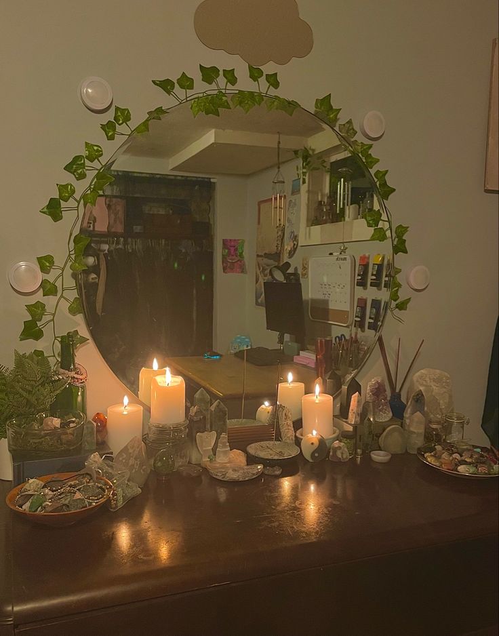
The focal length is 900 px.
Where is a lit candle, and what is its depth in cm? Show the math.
Pixel: (167, 399)
Edge pixels: (167, 367), (167, 423)
Apparent span = 423 - 367 = 56 px
Real span ≈ 12.4 cm
Distance = focal length * real span / apparent span = 900 * 12.4 / 56 = 199.3 cm
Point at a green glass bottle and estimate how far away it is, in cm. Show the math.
Pixel: (75, 380)
Edge pixels: (68, 335), (74, 410)
Apparent span = sqrt((74 - 68)^2 + (410 - 335)^2) = 75 px
Real span ≈ 16.2 cm
Distance = focal length * real span / apparent span = 900 * 16.2 / 75 = 194.4 cm
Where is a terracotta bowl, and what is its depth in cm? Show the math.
Pixel: (55, 516)
Edge pixels: (9, 506), (106, 501)
Apparent span = sqrt((106 - 9)^2 + (506 - 501)^2) = 97 px
Real span ≈ 18.1 cm
Distance = focal length * real span / apparent span = 900 * 18.1 / 97 = 167.9 cm
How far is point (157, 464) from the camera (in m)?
1.911
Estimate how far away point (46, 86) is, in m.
1.929
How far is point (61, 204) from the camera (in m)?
1.953
